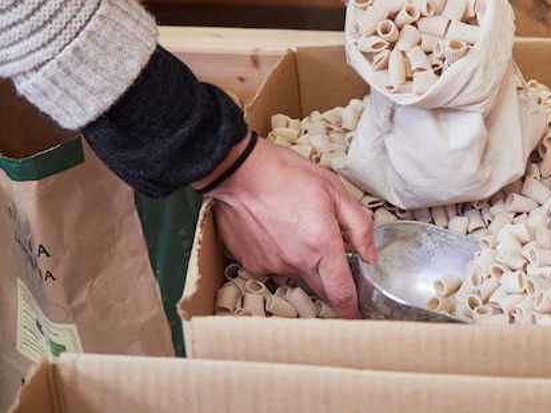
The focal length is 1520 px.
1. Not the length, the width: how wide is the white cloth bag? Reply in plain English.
0.6 ft wide.
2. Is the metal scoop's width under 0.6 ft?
yes
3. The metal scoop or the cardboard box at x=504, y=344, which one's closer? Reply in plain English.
The cardboard box, it seems.
